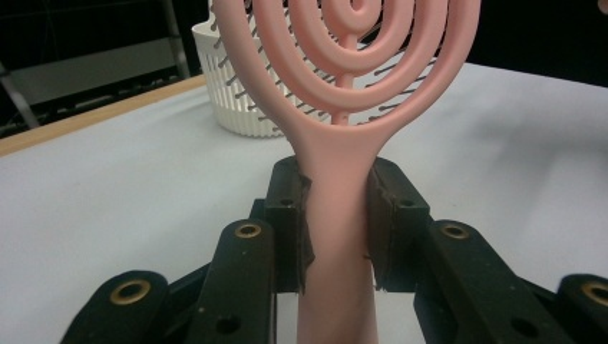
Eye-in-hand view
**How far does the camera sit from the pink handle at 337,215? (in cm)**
8.5 centimetres

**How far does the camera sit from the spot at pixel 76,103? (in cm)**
152.5 centimetres

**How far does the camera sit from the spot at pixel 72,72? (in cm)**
143.6 centimetres

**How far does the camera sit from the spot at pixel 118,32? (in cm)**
155.8 centimetres

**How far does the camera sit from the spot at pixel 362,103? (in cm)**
7.5 centimetres

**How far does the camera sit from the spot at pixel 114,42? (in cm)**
156.4 centimetres

